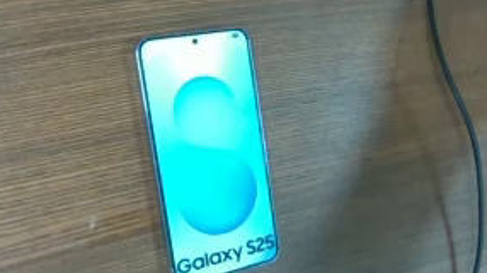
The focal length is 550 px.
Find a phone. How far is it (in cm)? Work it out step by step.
Location: (198, 86)
Edge pixels: (155, 163), (265, 146)
Apparent size = sqrt((265 - 155)^2 + (163 - 146)^2) = 111 px
Physical size: about 6.8 cm
Distance = focal length * physical size / apparent size = 550 * 6.8 / 111 = 33.7 cm
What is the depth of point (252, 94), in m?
0.34
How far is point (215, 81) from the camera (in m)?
0.33
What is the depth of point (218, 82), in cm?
33.1
